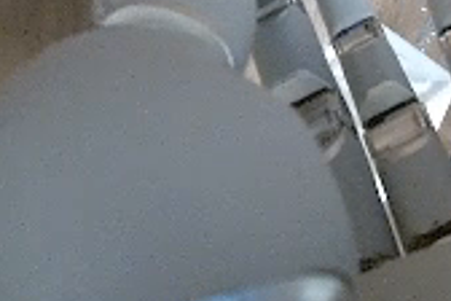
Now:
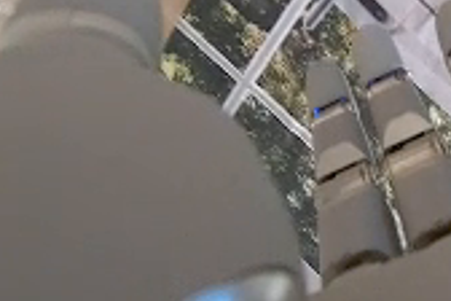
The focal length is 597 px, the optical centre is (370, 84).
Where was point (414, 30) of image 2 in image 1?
out of view
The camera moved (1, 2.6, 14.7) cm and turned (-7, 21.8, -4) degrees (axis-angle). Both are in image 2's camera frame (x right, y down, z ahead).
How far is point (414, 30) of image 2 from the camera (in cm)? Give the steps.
Same point in image 1: out of view, so can't triangulate
Depth by eye ≈ 48.2 cm
